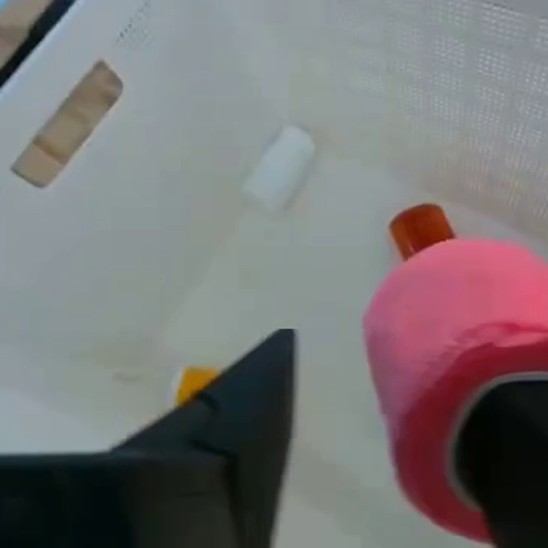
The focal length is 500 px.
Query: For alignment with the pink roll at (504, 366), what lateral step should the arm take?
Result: 1.8 cm right.
